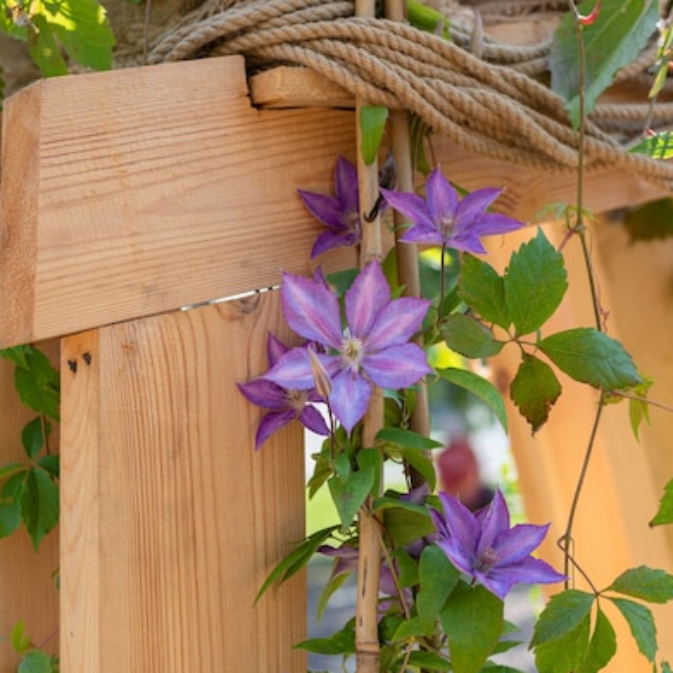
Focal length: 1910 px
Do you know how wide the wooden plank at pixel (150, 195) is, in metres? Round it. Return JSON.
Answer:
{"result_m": 0.2}
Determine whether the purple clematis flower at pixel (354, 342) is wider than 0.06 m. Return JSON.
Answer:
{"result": true}
